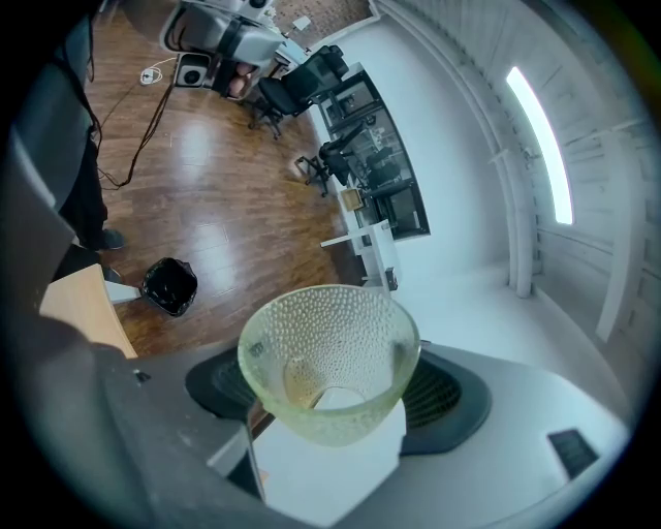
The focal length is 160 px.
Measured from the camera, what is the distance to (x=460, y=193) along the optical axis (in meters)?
1.547

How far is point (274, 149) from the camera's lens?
146.2cm

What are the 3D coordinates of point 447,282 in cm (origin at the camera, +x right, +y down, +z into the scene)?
(164.3, 28.9, 185.9)

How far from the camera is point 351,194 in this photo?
2451 mm

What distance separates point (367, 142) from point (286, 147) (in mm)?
1341

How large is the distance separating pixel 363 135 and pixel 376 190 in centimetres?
96.4

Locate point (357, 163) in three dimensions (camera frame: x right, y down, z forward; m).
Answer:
(0.478, -1.621, 2.326)

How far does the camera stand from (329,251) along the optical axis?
1.954m

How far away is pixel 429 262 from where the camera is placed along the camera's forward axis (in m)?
1.975

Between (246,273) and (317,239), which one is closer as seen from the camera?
(246,273)

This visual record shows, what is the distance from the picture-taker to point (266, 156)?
1.367 meters

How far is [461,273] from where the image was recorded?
175.8 cm

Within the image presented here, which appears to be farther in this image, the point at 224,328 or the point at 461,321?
the point at 461,321

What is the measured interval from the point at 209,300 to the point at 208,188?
29.95 inches

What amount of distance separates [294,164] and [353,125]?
1622 mm

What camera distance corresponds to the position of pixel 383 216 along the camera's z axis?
2.411 metres

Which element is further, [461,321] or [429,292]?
[429,292]
